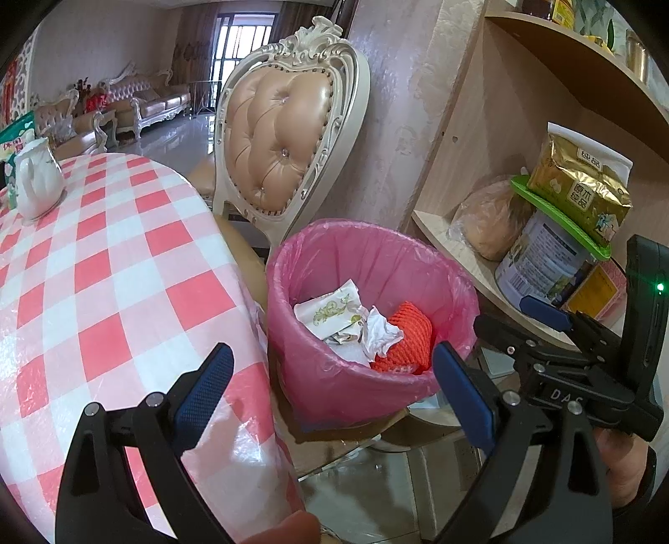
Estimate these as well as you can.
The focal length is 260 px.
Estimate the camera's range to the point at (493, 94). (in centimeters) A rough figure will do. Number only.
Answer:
25
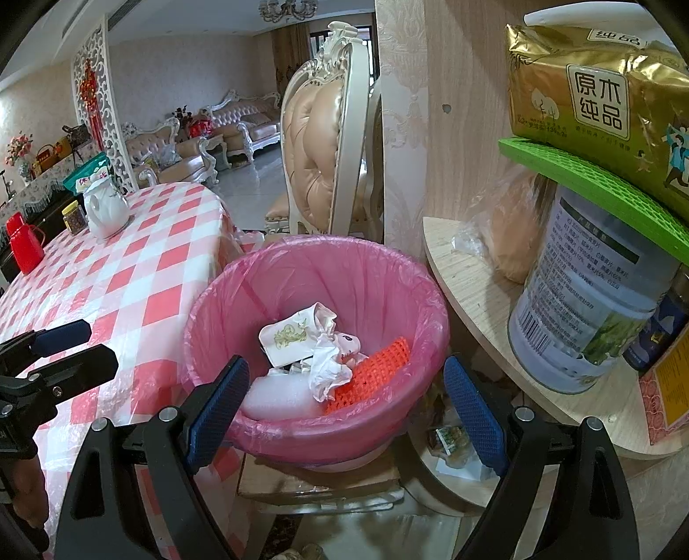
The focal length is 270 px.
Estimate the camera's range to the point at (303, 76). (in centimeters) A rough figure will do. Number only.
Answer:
60
